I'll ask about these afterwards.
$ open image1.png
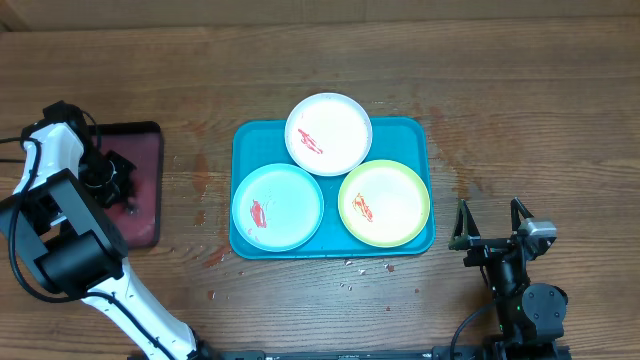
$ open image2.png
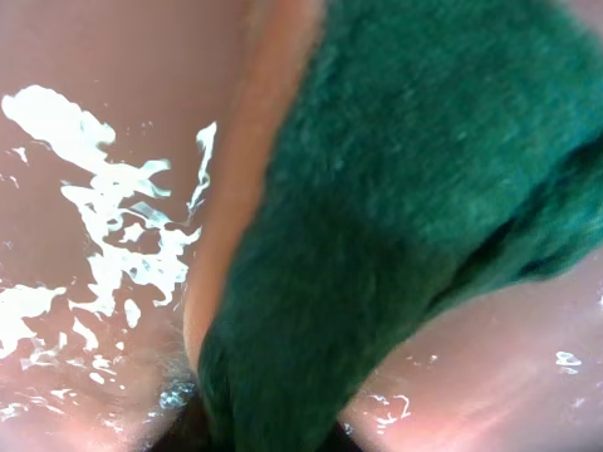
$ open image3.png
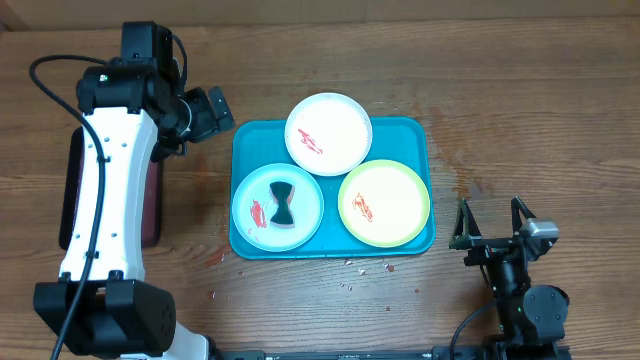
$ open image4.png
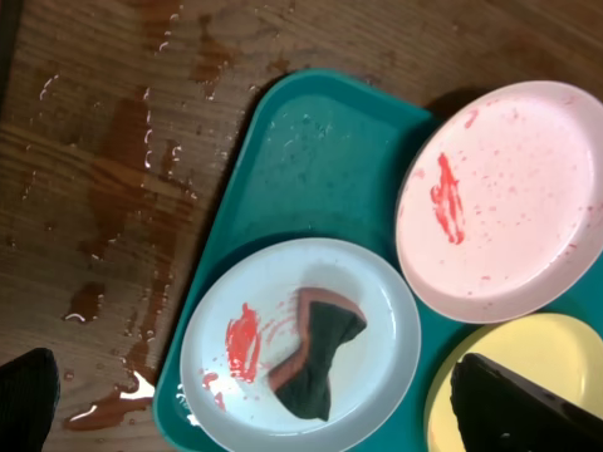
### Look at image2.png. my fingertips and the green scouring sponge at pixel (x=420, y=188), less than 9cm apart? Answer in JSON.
{"result": true}

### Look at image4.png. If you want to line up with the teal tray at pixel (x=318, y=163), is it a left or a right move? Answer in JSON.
{"result": "right"}

